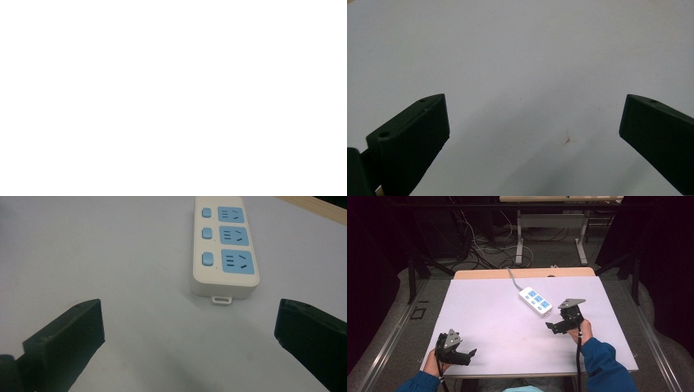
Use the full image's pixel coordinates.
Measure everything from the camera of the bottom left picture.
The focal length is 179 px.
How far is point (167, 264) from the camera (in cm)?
23.2
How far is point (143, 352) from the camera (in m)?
0.173
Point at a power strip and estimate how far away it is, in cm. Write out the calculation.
Position in the image: (222, 248)
Edges: (193, 250), (253, 250)
Span in pixels = 253 - 193 = 60 px
Real span ≈ 6.9 cm
Depth = focal length * real span / span in pixels = 179 * 6.9 / 60 = 20.6 cm
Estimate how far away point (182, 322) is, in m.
0.190
